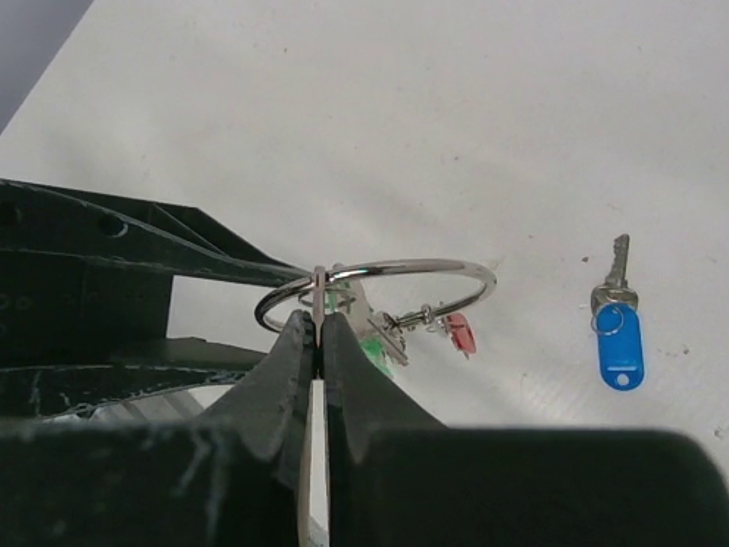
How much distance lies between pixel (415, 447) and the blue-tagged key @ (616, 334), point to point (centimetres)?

33.0

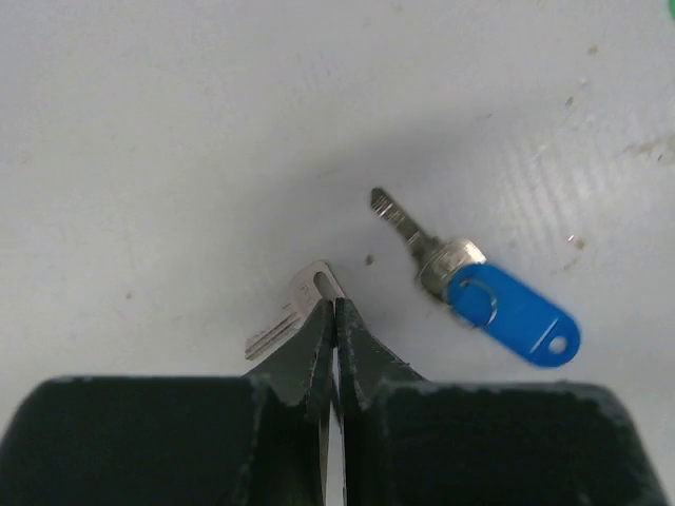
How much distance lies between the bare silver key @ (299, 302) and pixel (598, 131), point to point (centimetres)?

12.1

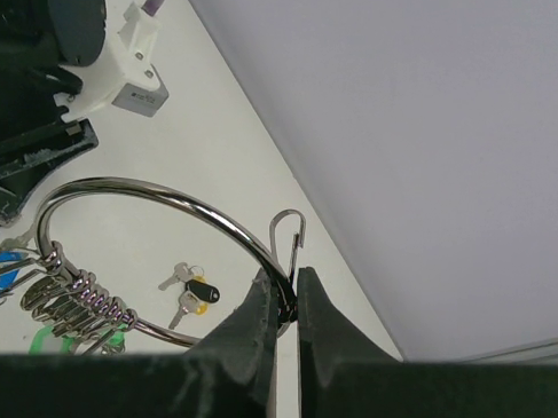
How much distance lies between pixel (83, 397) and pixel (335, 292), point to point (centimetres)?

75.3

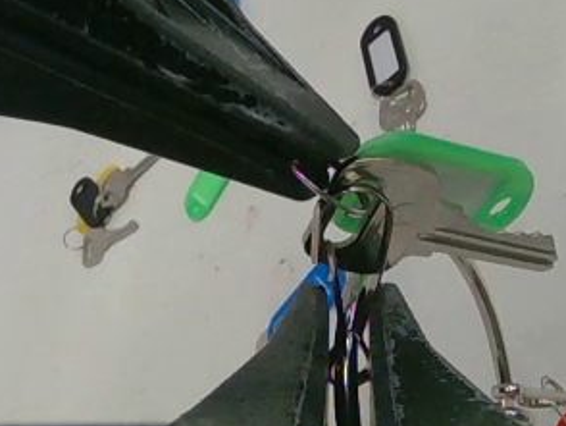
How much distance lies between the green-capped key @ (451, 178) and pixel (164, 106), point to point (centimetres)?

5.6

